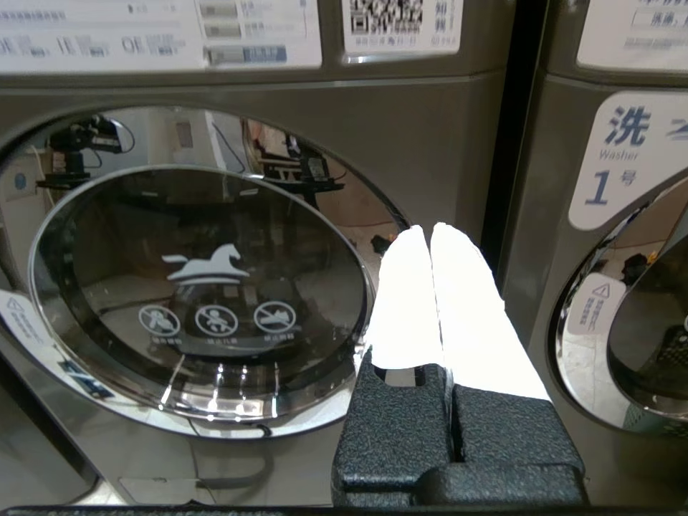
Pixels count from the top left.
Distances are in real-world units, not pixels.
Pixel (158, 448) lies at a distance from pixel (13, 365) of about 25.7 cm.
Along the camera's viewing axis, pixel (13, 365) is 71.0 cm out.
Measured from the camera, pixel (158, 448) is 82.4 cm away.
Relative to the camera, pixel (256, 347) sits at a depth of 66.7 cm.
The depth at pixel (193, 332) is 64.9 cm.
